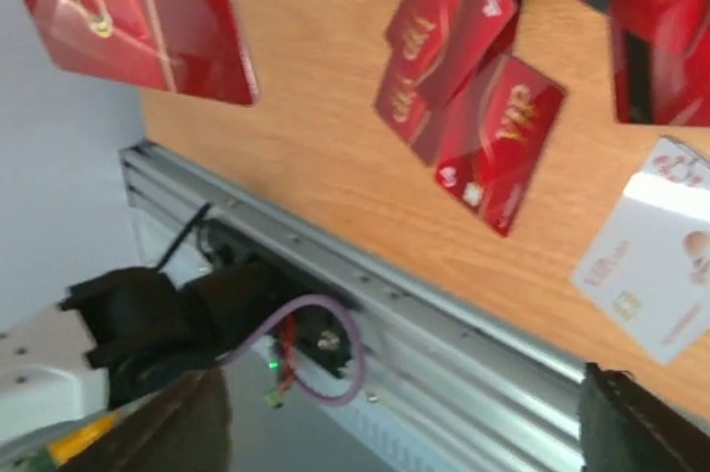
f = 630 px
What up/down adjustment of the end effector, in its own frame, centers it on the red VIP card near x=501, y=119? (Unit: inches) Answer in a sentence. It's 1.1 in down.
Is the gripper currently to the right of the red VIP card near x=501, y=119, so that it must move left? No
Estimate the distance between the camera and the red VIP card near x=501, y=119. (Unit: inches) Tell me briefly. About 11.4 in.
